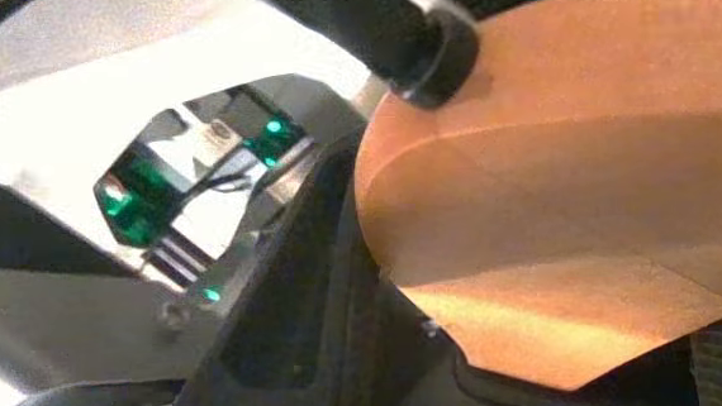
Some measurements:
Tell me: the spot at pixel [33, 275] or the spot at pixel [124, 119], which is nearer the camera? -> the spot at pixel [33, 275]
I'd like the distance from the camera to the spot at pixel [123, 12]. Measure in millimeters. -> roughly 461 millimetres
How far is the spot at pixel [25, 318] from me, looking through this camera, in millimeters? -> roughly 241 millimetres
Guess how far the spot at pixel [84, 323] is from the lens. Measure in millimeters. -> roughly 252 millimetres
What's the distance from my viewpoint to the spot at pixel [82, 395], in millimeters? -> roughly 244 millimetres
What's the distance between the spot at pixel [123, 12] and the spot at pixel [55, 362], in millimeters? -> roughly 270 millimetres
